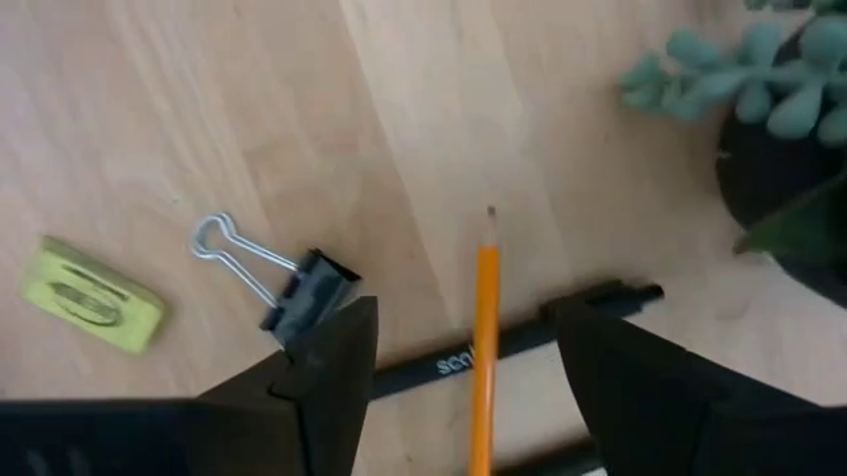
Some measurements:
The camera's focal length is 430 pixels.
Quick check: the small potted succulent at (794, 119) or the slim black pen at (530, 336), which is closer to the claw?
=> The slim black pen.
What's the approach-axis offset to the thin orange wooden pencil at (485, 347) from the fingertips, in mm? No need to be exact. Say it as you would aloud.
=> Twenty-six millimetres.
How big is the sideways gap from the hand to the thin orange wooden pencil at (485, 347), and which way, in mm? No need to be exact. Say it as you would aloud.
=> Nine millimetres right.
